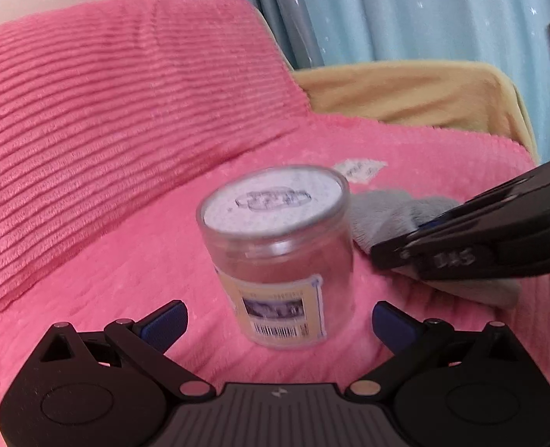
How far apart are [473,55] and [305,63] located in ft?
1.635

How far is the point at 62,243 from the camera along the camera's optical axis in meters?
0.329

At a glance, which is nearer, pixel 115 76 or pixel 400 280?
pixel 400 280

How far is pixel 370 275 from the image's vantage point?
207 millimetres

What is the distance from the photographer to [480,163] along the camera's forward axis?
1.104 ft

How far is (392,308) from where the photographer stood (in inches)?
4.76

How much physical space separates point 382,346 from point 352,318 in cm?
3.0

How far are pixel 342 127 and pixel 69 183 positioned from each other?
56.2cm

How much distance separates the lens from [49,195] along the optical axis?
12.04 inches

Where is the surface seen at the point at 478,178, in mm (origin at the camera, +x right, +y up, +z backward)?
(260, 61, -300)

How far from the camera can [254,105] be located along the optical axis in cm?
60.4

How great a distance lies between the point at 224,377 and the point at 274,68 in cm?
71.5

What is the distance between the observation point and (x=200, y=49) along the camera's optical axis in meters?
0.507

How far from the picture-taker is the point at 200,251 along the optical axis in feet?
0.934

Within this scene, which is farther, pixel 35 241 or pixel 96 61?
pixel 96 61

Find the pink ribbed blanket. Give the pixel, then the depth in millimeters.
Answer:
(106,254), 325 millimeters

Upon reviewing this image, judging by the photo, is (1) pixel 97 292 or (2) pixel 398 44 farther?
(2) pixel 398 44

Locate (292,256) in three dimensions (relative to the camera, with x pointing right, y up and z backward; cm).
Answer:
(0.8, -1.5, -13.2)
